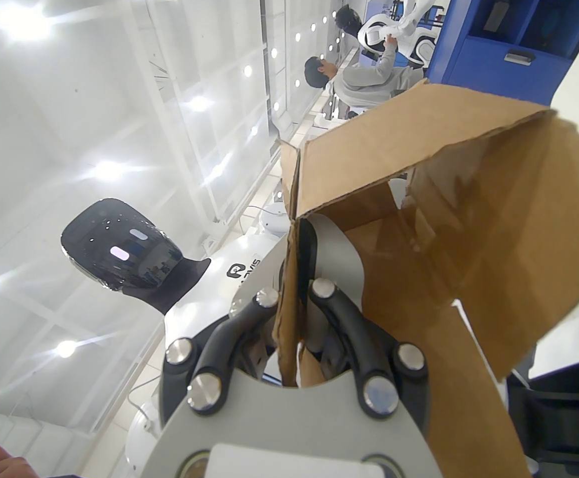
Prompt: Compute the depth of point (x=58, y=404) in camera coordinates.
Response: 3.03 m.

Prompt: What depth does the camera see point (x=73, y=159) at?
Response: 2.66 m.

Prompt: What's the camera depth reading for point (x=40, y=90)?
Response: 2.21 m.

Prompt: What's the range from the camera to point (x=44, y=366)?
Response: 2.81 m.

